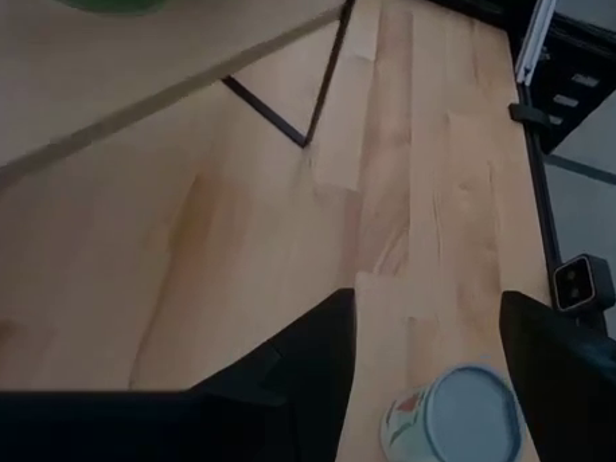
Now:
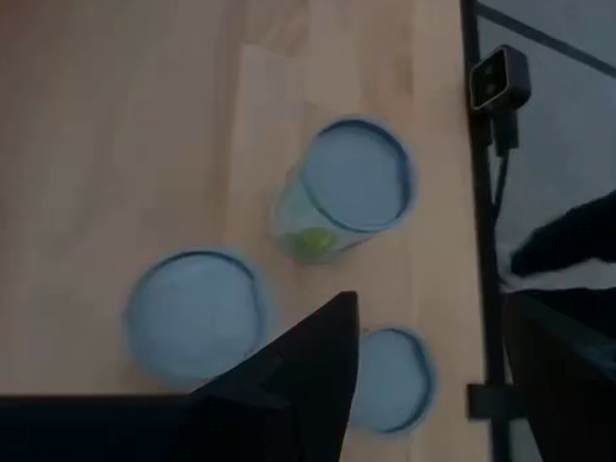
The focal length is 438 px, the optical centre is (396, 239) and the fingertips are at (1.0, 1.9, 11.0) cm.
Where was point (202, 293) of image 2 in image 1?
out of view
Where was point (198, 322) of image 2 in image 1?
out of view
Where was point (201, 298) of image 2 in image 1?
out of view
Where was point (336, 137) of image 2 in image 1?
[450, 384]
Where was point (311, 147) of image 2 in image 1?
[431, 394]
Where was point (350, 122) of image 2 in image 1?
[463, 369]
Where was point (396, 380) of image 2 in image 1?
out of view
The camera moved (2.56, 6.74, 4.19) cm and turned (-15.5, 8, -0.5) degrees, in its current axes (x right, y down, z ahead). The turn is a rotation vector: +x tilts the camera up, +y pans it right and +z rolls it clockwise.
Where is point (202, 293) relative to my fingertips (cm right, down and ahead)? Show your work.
Same point in image 1: out of view, so can't triangulate
Estimated depth ~ 20.2 cm
Right of the camera = (x - centre x) * depth / focal length = (202 - 396) * 20.2 / 438 = -8.9 cm
Down from the camera = (y - centre y) * depth / focal length = (293 - 239) * 20.2 / 438 = 2.5 cm
From the fingertips = (right, down, depth) - fingertips = (-8.9, 2.5, 20.2) - (1.0, 1.9, 11.0) = (-9.9, 0.6, 9.2) cm
Between the fingers? no
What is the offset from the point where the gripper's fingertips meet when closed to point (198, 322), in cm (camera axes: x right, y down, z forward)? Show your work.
Same point in image 1: out of view, so can't triangulate
Estimated depth ~ 19.7 cm
Right of the camera = (x - centre x) * depth / focal length = (198 - 396) * 19.7 / 438 = -8.9 cm
Down from the camera = (y - centre y) * depth / focal length = (322 - 239) * 19.7 / 438 = 3.7 cm
From the fingertips = (right, down, depth) - fingertips = (-8.9, 3.7, 19.7) - (1.0, 1.9, 11.0) = (-9.9, 1.8, 8.7) cm
Between the fingers? no
